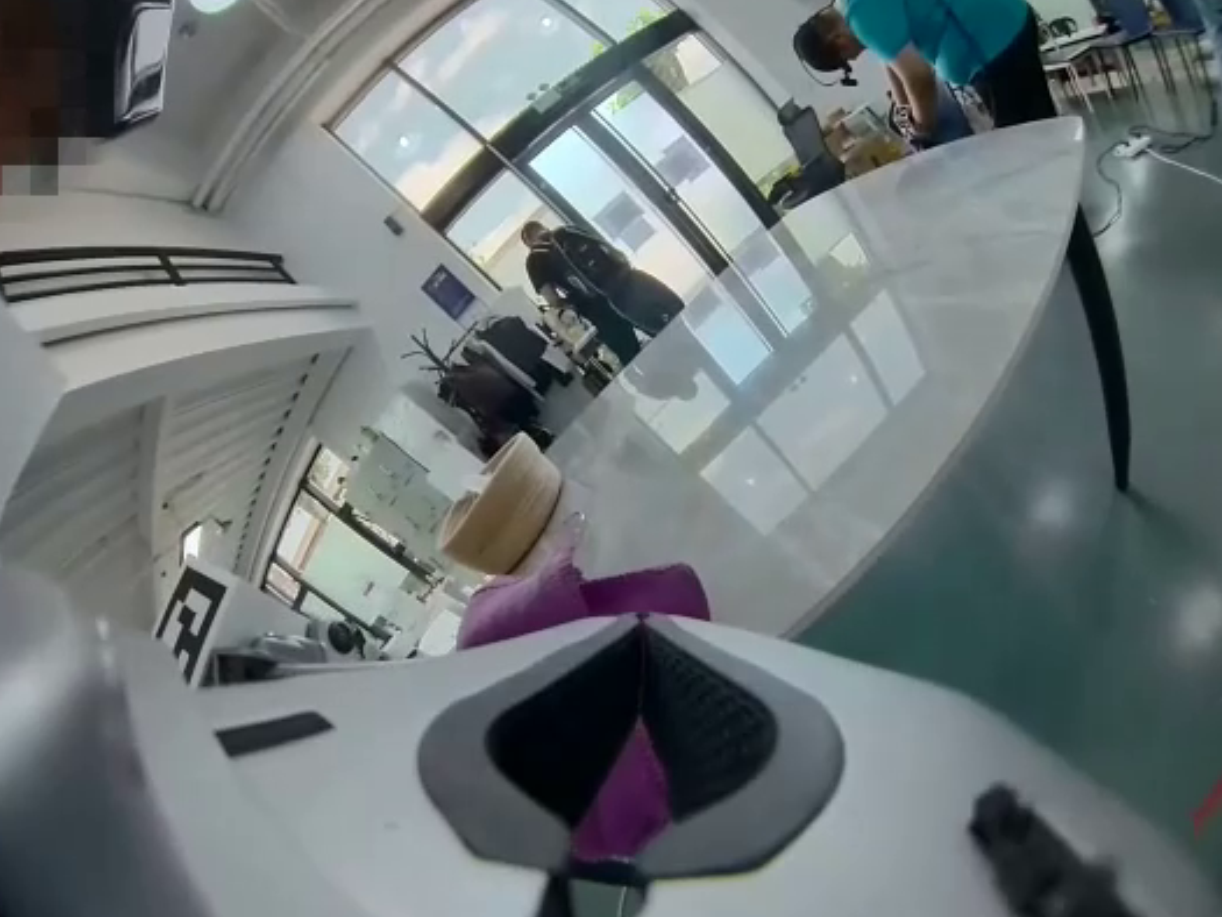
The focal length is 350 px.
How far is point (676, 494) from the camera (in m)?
0.28
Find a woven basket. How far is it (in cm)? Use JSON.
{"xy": [499, 524], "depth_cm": 40.3}
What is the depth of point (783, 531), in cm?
17.9
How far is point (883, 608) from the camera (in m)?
0.12
